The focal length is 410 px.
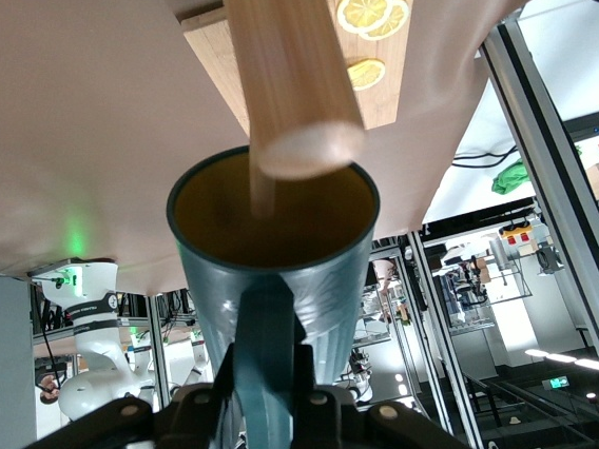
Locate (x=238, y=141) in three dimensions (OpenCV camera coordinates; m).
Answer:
(-0.099, -0.135, 0.669)

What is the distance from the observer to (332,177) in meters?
0.182

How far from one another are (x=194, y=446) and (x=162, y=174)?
67.9cm

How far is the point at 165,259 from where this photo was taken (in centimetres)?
125.7

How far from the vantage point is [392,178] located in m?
1.009

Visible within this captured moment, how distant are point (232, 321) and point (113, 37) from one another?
38.1 cm

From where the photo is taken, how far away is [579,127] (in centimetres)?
94.4

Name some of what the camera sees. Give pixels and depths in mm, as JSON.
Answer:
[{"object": "cup", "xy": [271, 286], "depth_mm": 136}]

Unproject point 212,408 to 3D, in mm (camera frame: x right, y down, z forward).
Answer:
(-24, 52, 114)

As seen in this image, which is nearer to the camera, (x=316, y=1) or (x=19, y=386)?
(x=316, y=1)

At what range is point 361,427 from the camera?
0.366ft

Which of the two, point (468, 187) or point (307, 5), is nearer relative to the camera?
point (307, 5)

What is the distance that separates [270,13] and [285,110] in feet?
0.075

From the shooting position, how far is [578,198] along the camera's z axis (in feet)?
1.495

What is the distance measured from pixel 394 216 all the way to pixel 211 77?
39.81 inches

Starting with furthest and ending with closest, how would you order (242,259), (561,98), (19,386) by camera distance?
(19,386)
(561,98)
(242,259)

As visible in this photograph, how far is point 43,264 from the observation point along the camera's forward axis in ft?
3.416

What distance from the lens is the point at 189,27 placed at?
0.403 metres
